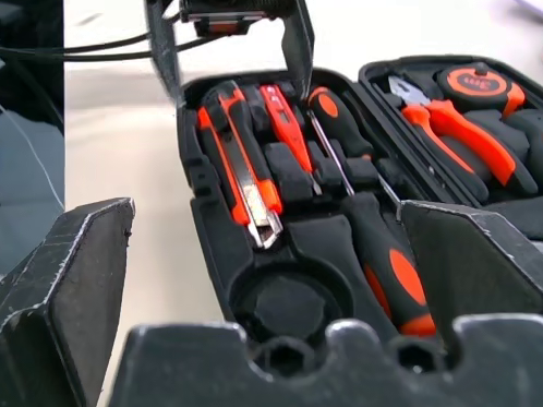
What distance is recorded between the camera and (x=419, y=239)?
0.10m

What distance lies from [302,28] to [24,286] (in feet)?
0.87

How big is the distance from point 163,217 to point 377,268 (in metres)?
0.13

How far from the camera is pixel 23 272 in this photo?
61mm

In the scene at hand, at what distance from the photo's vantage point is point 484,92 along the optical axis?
346 millimetres

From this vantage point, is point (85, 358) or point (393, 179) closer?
point (85, 358)

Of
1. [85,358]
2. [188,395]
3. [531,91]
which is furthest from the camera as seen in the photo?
[531,91]

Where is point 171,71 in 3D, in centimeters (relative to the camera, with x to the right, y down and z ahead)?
(-6.0, -8.0, 25.6)

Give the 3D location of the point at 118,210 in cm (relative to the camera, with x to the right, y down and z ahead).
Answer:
(-3.2, 0.1, 9.0)

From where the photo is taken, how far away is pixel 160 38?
0.25 m

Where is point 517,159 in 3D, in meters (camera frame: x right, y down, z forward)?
(0.158, -0.028, 0.286)

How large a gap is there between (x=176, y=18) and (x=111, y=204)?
0.20m

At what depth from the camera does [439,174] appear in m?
0.27

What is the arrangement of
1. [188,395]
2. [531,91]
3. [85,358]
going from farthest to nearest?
[531,91], [85,358], [188,395]

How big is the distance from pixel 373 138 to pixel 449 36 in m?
0.27

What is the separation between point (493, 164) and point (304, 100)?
5.50 inches

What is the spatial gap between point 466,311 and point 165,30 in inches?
9.05

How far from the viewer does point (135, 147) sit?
312 millimetres

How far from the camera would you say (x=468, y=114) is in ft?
1.08

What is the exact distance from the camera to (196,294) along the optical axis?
0.23 meters

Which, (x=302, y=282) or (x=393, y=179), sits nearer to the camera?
(x=302, y=282)

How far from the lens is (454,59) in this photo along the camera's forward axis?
386 mm

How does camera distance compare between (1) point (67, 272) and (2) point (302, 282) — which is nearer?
(1) point (67, 272)
